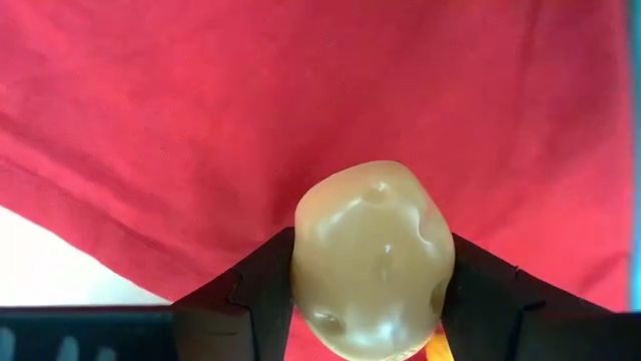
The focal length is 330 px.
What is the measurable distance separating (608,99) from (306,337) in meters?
0.14

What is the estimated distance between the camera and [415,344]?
80 mm

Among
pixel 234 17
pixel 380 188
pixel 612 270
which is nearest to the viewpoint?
pixel 380 188

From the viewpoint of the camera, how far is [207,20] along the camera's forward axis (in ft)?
0.31

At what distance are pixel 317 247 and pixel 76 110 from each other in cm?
8.5

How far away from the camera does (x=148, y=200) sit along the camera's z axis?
10.5 centimetres

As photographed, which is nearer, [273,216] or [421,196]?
[421,196]

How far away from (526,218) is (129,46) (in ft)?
0.47

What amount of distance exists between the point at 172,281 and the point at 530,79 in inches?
5.46

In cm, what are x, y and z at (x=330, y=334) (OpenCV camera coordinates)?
(0.2, 3.7, 8.0)

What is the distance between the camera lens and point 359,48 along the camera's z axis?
0.10m

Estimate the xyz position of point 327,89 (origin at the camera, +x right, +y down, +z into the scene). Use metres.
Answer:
(0.001, -0.030, 0.103)

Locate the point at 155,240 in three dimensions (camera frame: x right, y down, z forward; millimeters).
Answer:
(-56, 19, 107)

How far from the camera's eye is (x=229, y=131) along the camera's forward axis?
0.10 meters

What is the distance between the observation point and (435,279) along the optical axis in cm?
7.6

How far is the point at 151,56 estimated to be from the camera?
3.79 inches

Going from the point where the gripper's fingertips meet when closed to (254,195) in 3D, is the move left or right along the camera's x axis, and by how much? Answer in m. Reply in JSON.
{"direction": "left", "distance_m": 0.033}

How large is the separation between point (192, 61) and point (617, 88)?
14.1 cm

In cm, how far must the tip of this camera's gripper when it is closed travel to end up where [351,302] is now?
3.5

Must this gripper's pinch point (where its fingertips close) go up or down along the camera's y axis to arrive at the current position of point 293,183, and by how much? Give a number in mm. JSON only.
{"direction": "up", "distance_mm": 19}

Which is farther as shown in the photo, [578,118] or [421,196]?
[578,118]

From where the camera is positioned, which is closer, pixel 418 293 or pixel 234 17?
pixel 418 293

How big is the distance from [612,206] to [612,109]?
34mm

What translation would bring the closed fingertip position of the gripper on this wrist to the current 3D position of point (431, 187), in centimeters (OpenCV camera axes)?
(2.7, -1.8, 0.3)

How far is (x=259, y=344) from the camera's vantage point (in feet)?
0.23

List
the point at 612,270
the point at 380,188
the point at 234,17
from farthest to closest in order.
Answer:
the point at 612,270 → the point at 234,17 → the point at 380,188

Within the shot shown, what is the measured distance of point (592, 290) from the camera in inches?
4.72
